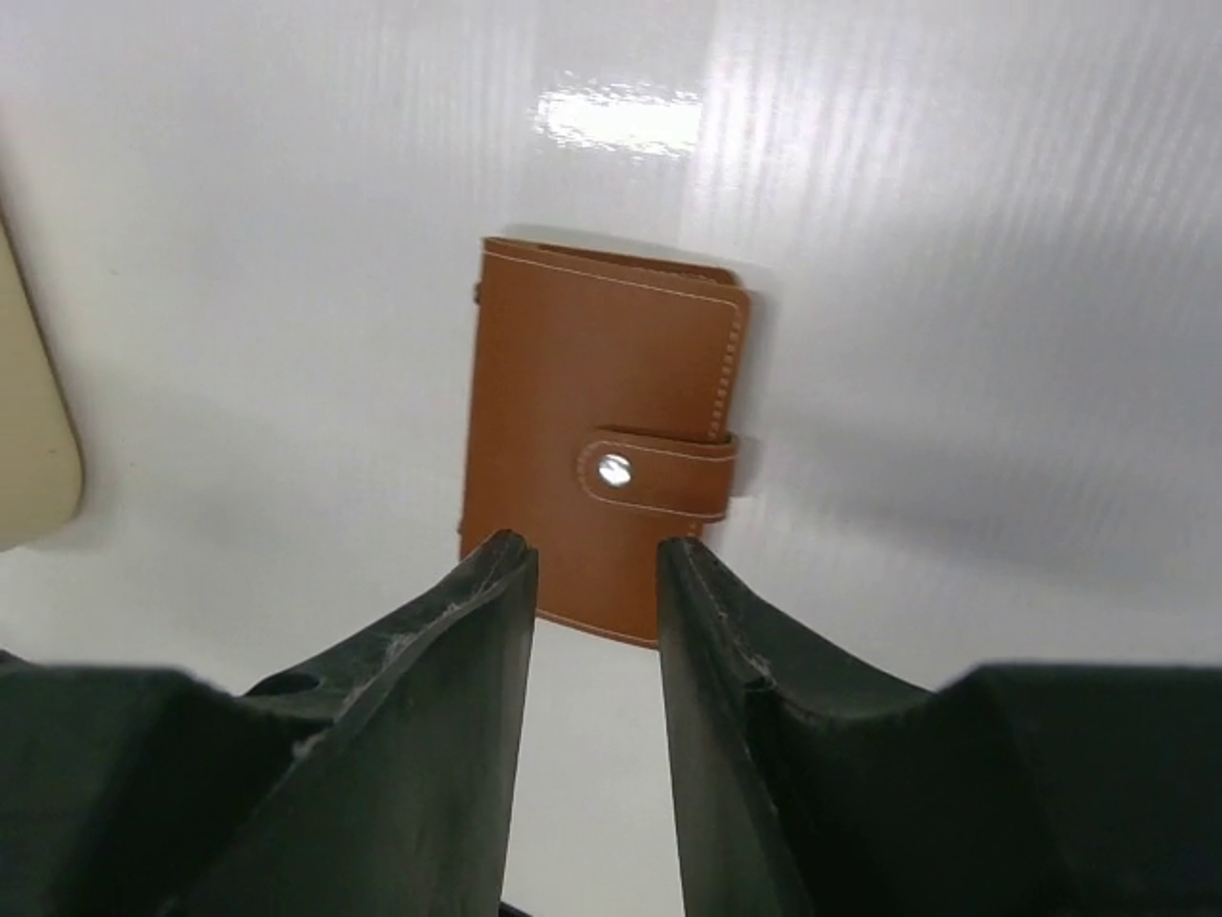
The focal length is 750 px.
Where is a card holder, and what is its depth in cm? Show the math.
Position in the image: (600, 384)
Opposite edges: (572, 628), (622, 255)
Size in pixels = sqrt((622 - 572)**2 + (628 - 255)**2) = 376 px
True size ~ 10.7 cm
Distance from the camera = focal length * true size / size in pixels = 750 * 10.7 / 376 = 21.3 cm
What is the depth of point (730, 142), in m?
0.187
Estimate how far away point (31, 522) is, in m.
0.301
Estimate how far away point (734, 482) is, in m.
0.210
